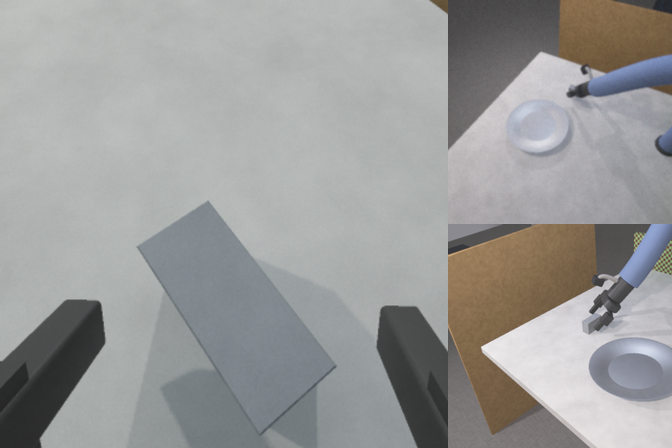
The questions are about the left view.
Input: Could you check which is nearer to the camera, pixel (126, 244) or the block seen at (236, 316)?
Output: block seen at (236, 316)
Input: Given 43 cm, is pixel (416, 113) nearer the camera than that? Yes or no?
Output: Yes.
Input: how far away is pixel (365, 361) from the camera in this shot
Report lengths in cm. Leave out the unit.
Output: 15.0
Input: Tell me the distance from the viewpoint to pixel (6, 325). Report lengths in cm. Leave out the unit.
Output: 17.1
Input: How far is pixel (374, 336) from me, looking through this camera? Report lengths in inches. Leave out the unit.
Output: 6.0
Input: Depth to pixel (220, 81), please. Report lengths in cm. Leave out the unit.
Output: 21.4
